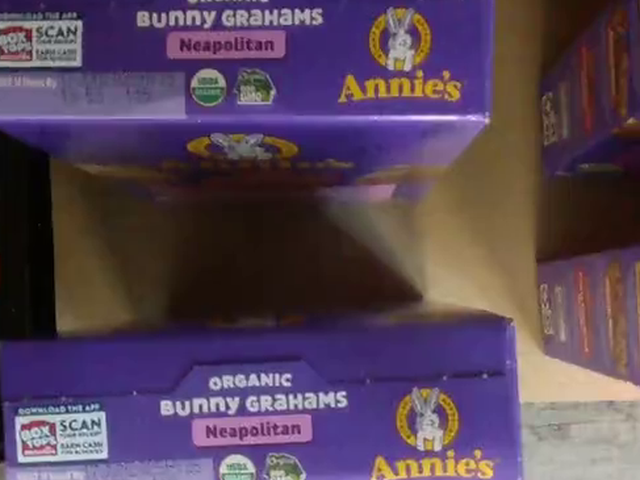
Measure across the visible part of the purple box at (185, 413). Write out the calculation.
True size ≈ 13.4 cm
Edge pixels: (4, 421), (516, 401)
Size in pixels = √((516 - 4)² + (421 - 401)²) = 512 px
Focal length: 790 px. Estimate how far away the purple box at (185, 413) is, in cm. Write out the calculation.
Depth = focal length · true size / size in pixels = 790 · 13.4 / 512 = 20.7 cm
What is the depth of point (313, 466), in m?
0.205
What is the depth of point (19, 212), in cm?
37.7
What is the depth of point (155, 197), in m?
0.385
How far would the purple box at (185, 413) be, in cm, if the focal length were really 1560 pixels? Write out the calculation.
Depth = focal length · true size / size in pixels = 1560 · 13.4 / 512 = 40.8 cm
